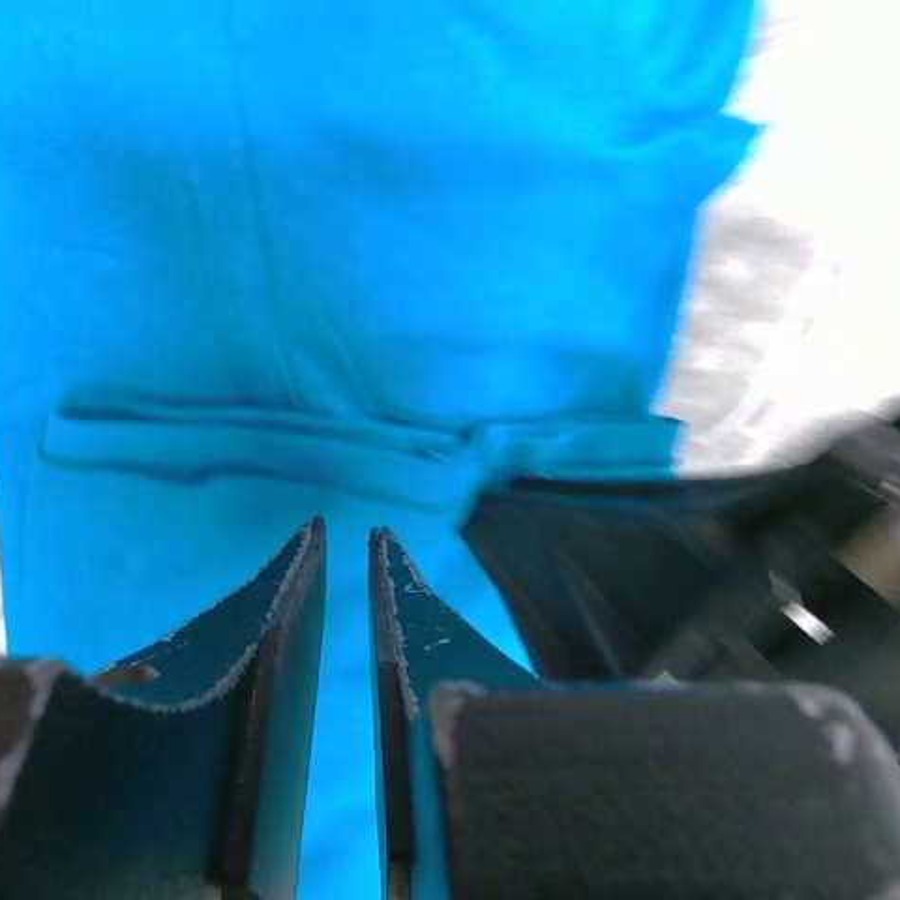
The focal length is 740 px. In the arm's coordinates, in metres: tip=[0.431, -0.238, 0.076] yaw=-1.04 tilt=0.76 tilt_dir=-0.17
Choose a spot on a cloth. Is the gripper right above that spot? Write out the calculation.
Cloth: at (338, 261)
Going straight down, the gripper lands at: (256, 470)
Offset right in the picture ≈ 0.025 m
Offset up in the picture ≈ 0.052 m
Picture right, in the arm's axes = (cos(yaw), sin(yaw)) = (cos(-1.04), sin(-1.04)) = (0.506, -0.862)
Picture up, in the arm's axes = (-sin(yaw), cos(yaw)) = (0.862, 0.506)
Move = offset right · picture right + offset up · picture up = 0.025 · (0.506, -0.862) + 0.052 · (0.862, 0.506) = (0.057, 0.005) m
Goal = tip + move = (0.431, -0.238) + (0.057, 0.005) = (0.488, -0.233) m
Distance to move = √(0.057² + 0.005²) = 0.057 m
Lined up (within 0.02 m)? 0.057 ≥ 0.02, so no
